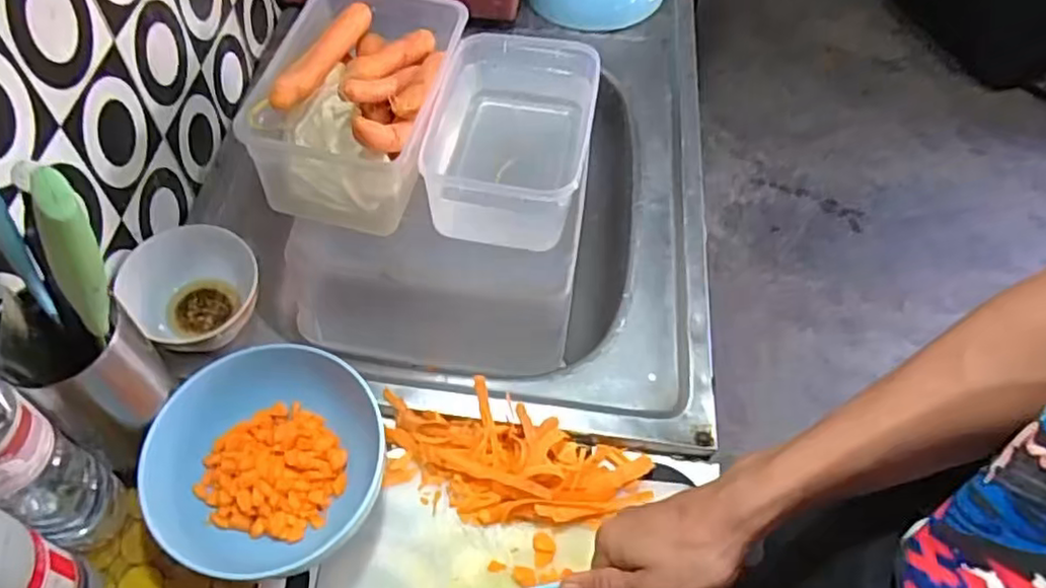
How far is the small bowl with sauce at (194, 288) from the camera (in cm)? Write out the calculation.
Endpoints: (112, 288), (258, 288)
Real size ≈ 12.5 cm
Apparent size = 258 − 112 = 146 px
Focal length ≈ 670 px
Depth = focal length × real size ÷ apparent size = 670 × 12.5 ÷ 146 = 57.4 cm
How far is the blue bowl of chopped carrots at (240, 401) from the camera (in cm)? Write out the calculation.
Endpoints: (138, 463), (385, 463)
Real size ≈ 18.6 cm
Apparent size = 385 − 138 = 247 px
Depth = focal length × real size ÷ apparent size = 670 × 18.6 ÷ 247 = 50.5 cm
